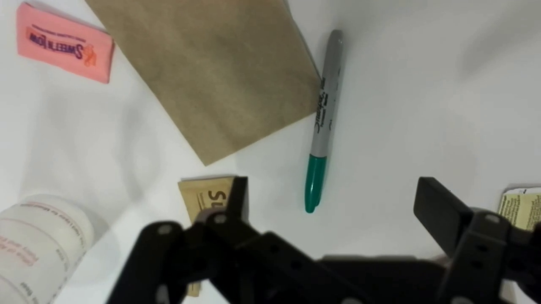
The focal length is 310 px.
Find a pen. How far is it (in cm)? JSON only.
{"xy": [335, 44], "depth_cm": 20.0}
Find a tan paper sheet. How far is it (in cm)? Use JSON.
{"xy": [214, 52], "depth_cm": 20.5}
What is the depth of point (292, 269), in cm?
8.3
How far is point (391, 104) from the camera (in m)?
0.220
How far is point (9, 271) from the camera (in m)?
0.186
